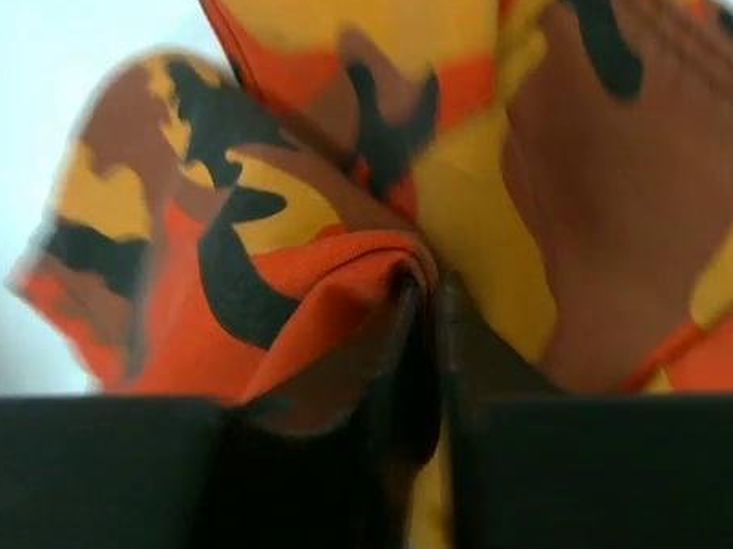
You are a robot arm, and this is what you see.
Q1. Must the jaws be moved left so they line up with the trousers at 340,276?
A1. yes

